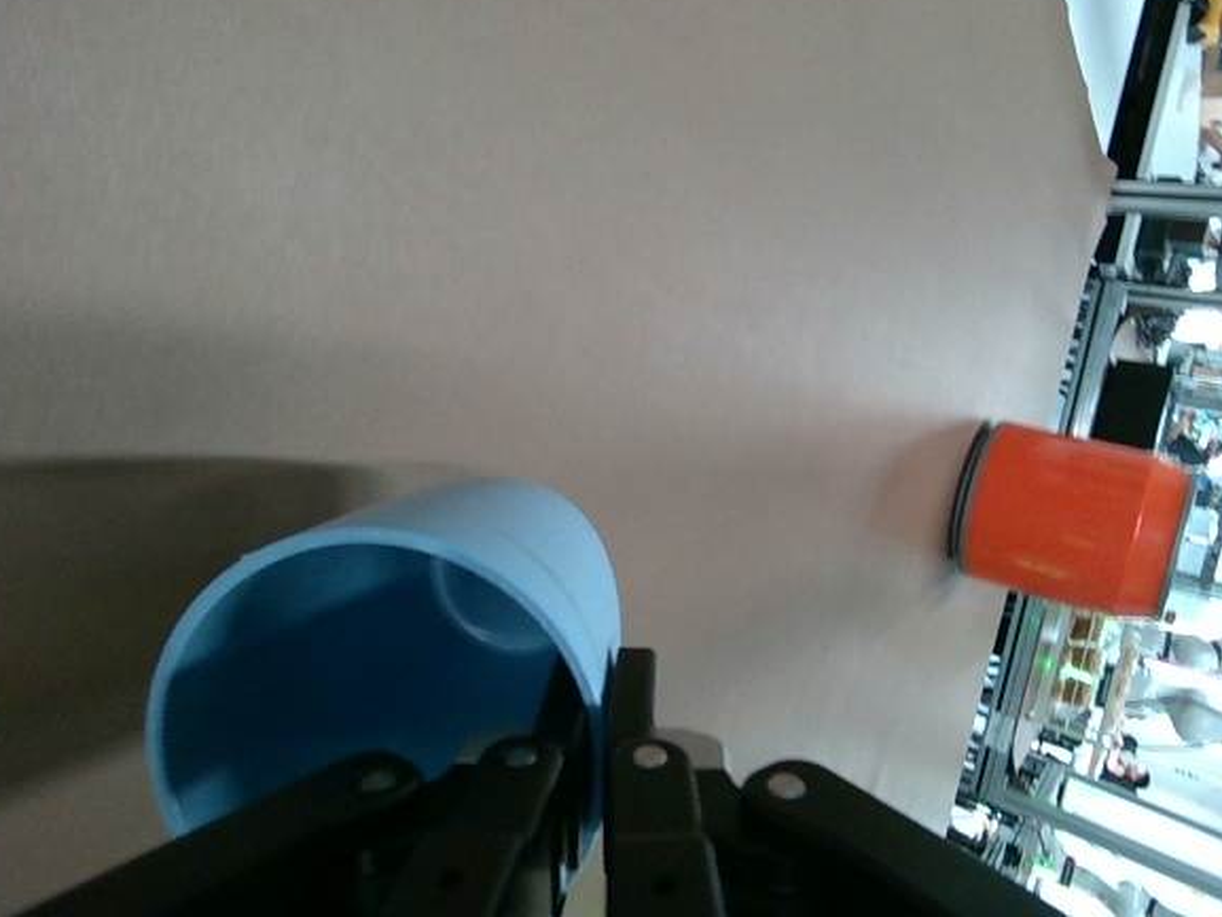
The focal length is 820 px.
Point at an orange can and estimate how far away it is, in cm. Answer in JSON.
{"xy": [1066, 519], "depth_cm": 83.0}
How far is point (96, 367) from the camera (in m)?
0.177
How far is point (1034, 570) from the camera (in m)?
0.858
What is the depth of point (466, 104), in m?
0.244
